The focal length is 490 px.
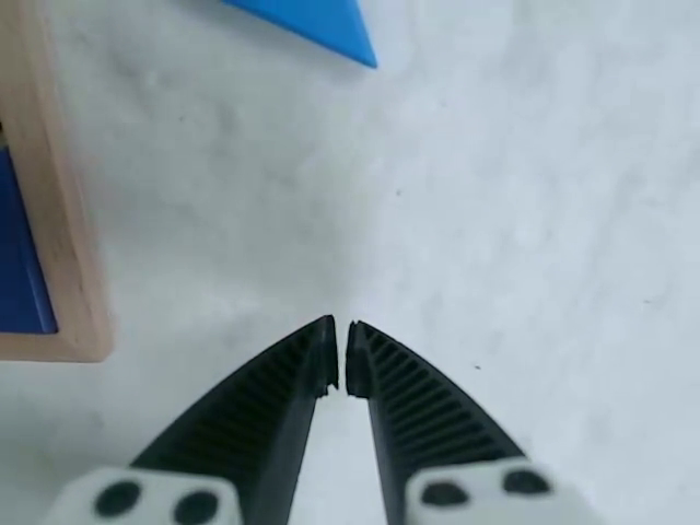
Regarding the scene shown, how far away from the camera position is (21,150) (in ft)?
0.365

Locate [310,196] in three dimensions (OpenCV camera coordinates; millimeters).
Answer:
(-13, -17, 122)

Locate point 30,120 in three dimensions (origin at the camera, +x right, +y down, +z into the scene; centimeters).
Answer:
(-7.3, -3.1, 10.9)

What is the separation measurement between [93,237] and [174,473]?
0.245 ft

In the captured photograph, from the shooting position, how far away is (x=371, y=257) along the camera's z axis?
128 millimetres

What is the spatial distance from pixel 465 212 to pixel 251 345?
0.229 ft

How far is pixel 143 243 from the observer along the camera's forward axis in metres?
0.129

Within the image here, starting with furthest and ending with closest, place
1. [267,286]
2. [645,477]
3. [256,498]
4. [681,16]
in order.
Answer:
[645,477] → [267,286] → [681,16] → [256,498]

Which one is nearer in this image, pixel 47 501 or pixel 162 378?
pixel 162 378

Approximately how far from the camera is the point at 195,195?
123mm

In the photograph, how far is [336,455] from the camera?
15.6 cm

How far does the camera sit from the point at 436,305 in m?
0.134

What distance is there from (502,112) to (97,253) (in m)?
0.107

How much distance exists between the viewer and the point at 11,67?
0.106m

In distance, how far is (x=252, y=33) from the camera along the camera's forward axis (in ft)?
0.354

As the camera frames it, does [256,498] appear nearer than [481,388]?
Yes

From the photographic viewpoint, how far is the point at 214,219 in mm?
126

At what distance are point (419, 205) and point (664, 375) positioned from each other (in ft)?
0.287

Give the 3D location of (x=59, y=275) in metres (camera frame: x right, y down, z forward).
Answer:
(-0.075, 0.003, 0.124)

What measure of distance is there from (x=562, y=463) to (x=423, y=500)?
0.105 meters

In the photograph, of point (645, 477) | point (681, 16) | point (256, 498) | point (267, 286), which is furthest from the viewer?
point (645, 477)

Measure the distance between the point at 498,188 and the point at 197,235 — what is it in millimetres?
77

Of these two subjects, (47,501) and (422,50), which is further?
(47,501)
